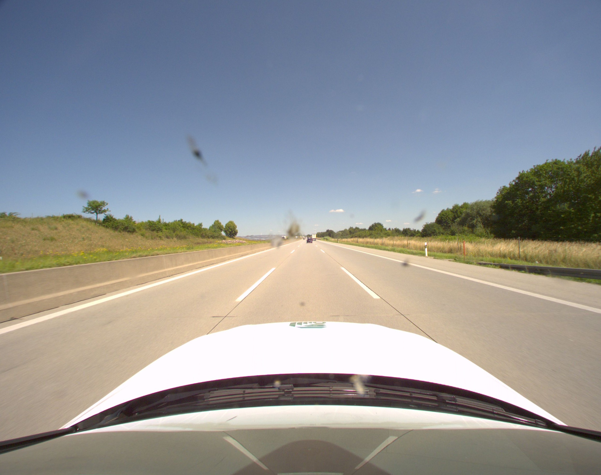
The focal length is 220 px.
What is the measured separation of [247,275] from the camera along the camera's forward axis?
937 cm

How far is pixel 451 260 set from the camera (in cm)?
1372

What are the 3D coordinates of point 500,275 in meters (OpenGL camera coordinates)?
(7.44, -1.46, -8.53)

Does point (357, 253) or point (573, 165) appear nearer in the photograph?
point (357, 253)

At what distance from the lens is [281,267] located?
473 inches

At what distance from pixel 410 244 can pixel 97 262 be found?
29.5 m

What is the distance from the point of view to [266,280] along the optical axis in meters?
8.27

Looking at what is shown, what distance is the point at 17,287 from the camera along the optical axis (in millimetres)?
4701

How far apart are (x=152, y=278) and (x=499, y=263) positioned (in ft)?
50.4

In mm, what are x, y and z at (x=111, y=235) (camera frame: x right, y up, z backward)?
(-35839, 140, -41788)

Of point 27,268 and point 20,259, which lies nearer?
point 27,268

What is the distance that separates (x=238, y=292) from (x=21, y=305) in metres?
4.38

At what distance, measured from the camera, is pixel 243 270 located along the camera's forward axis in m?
11.1

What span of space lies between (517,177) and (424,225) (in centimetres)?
3271

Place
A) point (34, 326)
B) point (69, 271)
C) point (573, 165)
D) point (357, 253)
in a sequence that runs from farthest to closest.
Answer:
point (573, 165), point (357, 253), point (69, 271), point (34, 326)

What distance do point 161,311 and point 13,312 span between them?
279cm

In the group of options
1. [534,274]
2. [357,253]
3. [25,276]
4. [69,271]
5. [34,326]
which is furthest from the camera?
[357,253]

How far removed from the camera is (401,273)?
9259mm

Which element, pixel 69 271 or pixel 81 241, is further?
pixel 81 241

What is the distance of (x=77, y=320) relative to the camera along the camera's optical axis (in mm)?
4290

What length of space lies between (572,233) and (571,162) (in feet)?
45.4

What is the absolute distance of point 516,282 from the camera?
7.13m

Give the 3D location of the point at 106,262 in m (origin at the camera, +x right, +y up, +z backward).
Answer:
(-6.04, -0.80, -6.84)
